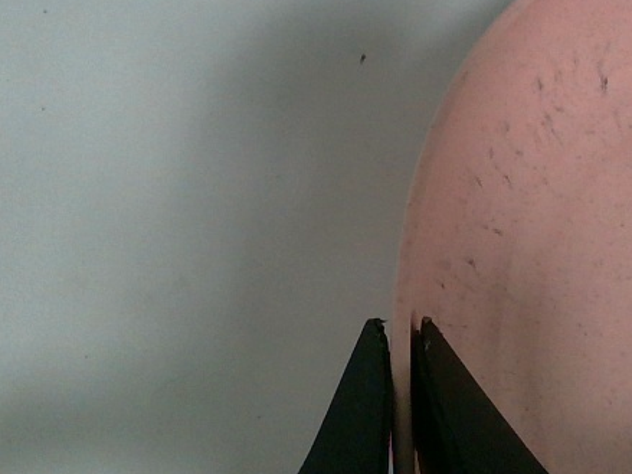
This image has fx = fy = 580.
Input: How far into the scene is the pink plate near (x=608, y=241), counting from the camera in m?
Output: ~0.130 m
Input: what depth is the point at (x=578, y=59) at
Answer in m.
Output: ~0.133 m
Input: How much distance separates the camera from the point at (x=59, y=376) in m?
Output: ~0.129 m
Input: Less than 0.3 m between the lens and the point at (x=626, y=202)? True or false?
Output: true
